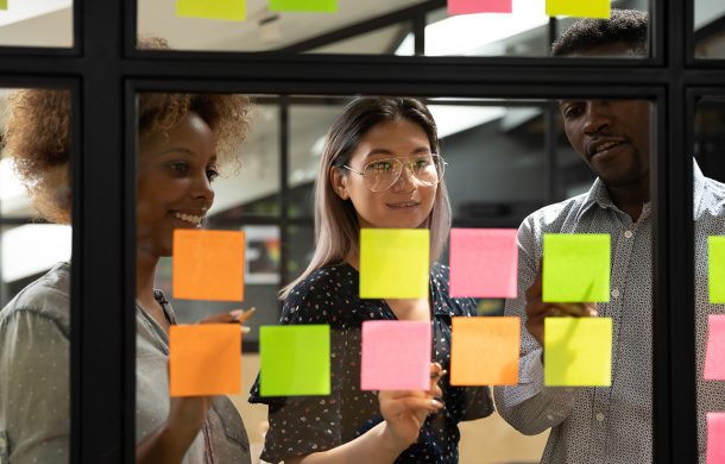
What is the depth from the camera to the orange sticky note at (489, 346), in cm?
150.4
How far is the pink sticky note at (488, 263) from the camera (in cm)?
149.6
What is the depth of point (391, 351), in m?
1.481
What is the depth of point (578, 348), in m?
1.505
